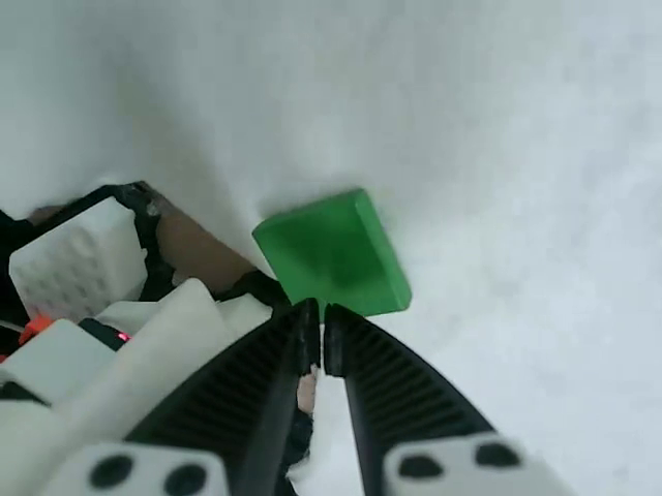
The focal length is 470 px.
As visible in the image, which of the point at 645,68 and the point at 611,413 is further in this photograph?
the point at 611,413

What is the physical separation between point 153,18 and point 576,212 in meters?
0.111

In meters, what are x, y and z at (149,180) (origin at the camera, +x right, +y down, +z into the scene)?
(-0.058, -0.021, 0.142)

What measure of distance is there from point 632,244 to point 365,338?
0.209 feet

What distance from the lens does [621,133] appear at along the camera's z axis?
95 mm

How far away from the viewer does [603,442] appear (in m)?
0.134

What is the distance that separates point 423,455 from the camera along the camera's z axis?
0.075 meters

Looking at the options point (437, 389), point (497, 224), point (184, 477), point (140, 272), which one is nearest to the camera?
point (184, 477)

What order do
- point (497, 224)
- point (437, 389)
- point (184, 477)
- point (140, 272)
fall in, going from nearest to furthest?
point (184, 477) → point (437, 389) → point (497, 224) → point (140, 272)

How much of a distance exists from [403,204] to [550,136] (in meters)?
0.036

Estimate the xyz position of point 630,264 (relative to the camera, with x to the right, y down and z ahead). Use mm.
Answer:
(66, 4, 107)

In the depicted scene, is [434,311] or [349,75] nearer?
[349,75]

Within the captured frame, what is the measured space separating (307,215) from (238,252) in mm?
35

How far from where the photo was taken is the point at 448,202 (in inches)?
4.50

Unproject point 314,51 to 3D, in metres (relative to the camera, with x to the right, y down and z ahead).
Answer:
(-0.006, -0.045, 0.107)

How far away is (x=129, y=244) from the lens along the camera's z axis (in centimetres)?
14.9

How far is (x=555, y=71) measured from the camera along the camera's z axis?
94 millimetres

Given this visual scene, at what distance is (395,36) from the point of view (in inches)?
3.95

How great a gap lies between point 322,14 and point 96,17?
62 mm

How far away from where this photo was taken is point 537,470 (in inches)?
2.80

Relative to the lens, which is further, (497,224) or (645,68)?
(497,224)

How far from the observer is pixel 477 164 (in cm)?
10.8

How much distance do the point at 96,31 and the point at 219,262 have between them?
2.85 inches
